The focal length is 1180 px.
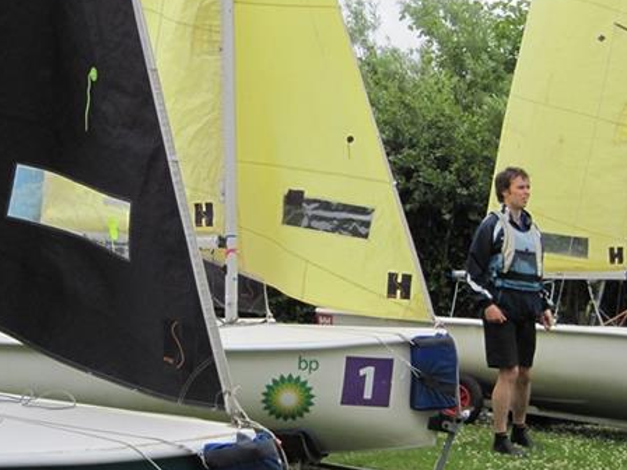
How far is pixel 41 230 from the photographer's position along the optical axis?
343cm

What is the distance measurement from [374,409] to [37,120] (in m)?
2.72

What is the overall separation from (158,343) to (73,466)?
654 millimetres

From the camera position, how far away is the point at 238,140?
23.8ft

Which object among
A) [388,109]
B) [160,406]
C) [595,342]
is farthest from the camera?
[388,109]

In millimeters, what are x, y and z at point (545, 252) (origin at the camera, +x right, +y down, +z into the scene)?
(1913, 144, 9834)

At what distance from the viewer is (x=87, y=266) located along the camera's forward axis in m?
3.43

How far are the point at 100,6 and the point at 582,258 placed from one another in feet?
23.0

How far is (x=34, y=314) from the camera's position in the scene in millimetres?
3443

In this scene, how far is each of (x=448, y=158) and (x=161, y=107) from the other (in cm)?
1258

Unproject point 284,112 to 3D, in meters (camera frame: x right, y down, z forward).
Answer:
(-0.17, -0.74, 7.10)

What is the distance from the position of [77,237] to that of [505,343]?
406 centimetres

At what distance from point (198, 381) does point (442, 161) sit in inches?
499

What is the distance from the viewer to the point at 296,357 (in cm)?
559

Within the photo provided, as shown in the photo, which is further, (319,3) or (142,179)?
(319,3)

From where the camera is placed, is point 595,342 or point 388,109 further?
point 388,109

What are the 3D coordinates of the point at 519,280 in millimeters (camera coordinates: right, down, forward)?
(1227, 270, 7074)

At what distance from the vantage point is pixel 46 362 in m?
5.61

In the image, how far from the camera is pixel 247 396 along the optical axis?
5.57 m

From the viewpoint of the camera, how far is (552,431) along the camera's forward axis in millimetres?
8766

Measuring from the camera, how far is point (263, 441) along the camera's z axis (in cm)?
307

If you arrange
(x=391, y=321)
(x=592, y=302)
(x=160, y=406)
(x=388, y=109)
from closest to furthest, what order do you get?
1. (x=160, y=406)
2. (x=391, y=321)
3. (x=592, y=302)
4. (x=388, y=109)

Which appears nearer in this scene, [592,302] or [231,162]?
[231,162]
